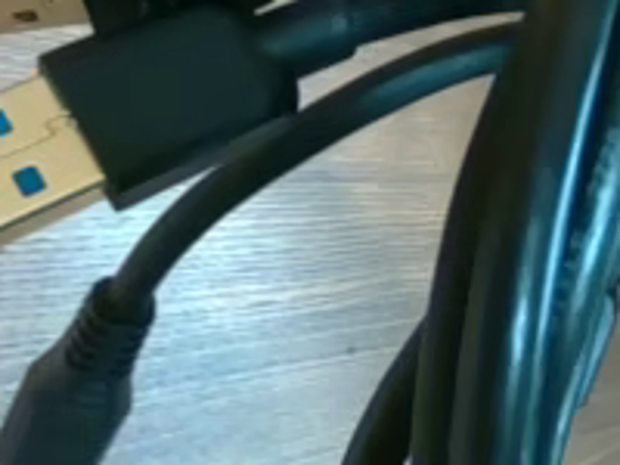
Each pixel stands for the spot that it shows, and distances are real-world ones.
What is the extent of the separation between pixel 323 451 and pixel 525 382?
34.8 cm

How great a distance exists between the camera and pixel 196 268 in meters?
0.363

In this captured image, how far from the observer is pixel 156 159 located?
11.7 cm

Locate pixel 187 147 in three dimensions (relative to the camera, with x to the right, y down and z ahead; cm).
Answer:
(-1.3, -1.0, 11.8)

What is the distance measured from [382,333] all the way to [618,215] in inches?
14.25

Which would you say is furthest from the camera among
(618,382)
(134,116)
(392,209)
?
(618,382)

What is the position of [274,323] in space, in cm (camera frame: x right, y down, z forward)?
(-1.2, 3.4, 39.1)

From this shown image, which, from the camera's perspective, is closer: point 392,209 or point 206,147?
point 206,147

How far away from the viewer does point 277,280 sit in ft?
1.283

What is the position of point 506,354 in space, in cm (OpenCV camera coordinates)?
(1.5, 0.9, 7.7)

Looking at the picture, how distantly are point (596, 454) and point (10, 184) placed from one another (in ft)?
1.770

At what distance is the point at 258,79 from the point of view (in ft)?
0.395

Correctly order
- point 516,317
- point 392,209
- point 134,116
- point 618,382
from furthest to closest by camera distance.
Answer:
point 618,382 > point 392,209 > point 134,116 > point 516,317

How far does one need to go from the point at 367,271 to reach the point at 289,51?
1.023 feet

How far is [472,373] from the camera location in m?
0.078

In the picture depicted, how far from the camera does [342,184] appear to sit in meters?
0.414

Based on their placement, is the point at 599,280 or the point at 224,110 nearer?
the point at 599,280

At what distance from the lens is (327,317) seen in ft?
1.354

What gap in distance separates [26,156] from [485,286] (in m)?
0.059

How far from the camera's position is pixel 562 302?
0.260 feet

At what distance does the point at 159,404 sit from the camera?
35.5 cm

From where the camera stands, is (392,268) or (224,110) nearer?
(224,110)

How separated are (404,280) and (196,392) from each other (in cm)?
12.0
